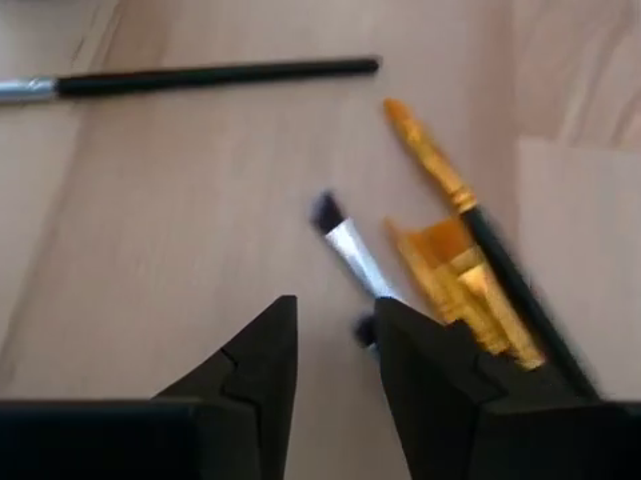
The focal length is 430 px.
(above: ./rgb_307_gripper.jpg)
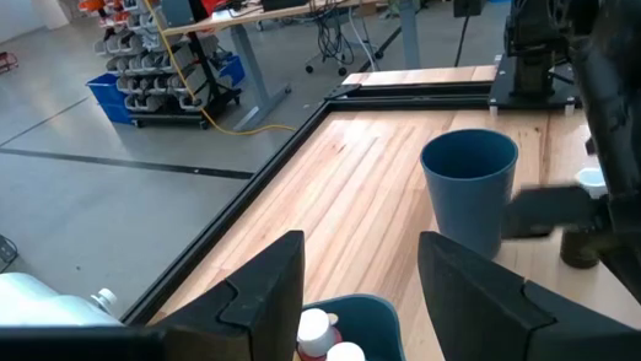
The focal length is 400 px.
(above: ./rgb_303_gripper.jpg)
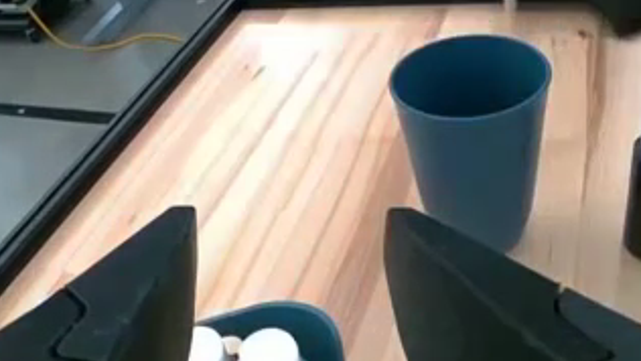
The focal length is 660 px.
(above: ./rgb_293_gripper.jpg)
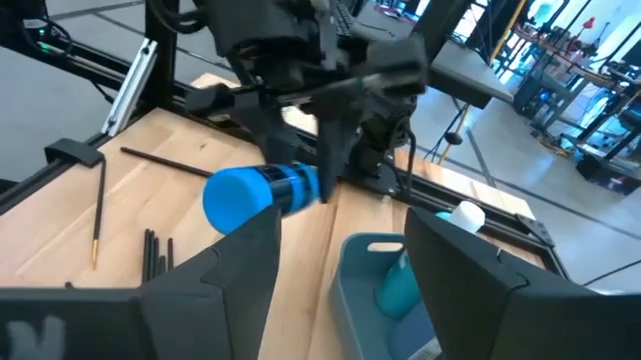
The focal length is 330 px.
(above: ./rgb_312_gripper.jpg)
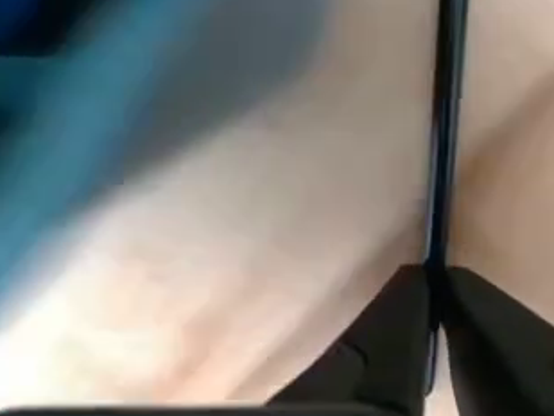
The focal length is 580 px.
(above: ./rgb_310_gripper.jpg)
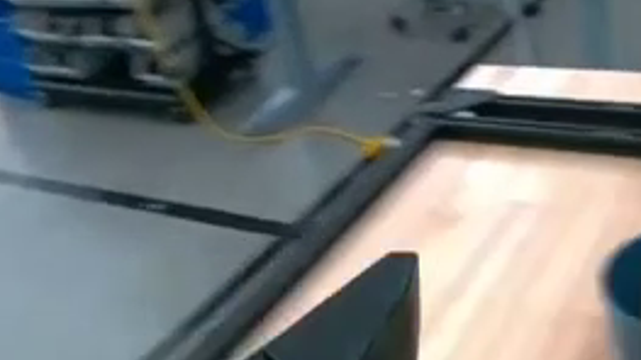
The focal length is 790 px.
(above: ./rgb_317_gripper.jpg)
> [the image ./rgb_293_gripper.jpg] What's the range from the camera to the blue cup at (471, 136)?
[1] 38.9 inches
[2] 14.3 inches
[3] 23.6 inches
2
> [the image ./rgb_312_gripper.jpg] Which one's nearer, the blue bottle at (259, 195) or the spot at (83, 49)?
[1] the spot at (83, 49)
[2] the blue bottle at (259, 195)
2
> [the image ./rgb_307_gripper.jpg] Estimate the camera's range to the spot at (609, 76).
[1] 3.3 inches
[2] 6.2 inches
2
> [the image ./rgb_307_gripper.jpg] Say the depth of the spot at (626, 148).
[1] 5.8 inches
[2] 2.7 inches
1
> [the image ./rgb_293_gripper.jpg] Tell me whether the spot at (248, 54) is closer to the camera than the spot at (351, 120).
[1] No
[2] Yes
1
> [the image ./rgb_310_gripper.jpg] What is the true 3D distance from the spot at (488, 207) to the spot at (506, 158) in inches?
0.3 inches
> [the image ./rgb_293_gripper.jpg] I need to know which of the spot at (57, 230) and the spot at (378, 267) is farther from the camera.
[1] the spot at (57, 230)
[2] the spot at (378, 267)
1
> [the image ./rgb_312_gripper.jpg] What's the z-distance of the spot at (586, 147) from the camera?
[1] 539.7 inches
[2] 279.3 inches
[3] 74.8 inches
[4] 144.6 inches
4
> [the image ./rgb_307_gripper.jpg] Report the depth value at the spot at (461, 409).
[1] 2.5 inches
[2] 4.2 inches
1
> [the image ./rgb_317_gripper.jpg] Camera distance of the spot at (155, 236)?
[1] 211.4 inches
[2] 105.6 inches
2
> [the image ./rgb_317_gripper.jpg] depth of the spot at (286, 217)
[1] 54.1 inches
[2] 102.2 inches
2
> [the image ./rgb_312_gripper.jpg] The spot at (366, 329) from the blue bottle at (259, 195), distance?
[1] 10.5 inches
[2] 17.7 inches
1
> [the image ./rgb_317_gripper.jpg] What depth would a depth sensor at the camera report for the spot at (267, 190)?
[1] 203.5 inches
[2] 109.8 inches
2
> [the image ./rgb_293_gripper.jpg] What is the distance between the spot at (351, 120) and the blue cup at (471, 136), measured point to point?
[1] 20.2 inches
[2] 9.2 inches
2
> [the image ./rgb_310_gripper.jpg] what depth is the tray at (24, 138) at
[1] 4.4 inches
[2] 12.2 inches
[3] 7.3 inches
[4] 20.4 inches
1
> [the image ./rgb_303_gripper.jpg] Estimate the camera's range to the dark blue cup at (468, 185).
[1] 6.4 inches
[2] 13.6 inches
2
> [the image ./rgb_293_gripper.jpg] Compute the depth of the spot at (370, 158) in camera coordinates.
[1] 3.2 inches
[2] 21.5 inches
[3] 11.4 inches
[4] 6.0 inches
2
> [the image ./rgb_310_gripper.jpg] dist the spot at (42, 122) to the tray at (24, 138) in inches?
0.2 inches
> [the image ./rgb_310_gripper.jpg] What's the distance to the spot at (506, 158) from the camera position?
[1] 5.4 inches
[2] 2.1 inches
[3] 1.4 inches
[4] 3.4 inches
4
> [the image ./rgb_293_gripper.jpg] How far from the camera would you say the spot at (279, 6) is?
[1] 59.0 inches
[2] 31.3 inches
2
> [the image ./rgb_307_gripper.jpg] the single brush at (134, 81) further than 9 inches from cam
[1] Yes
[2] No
2
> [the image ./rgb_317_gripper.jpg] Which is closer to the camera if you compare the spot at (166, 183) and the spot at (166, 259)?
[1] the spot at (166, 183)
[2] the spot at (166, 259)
2
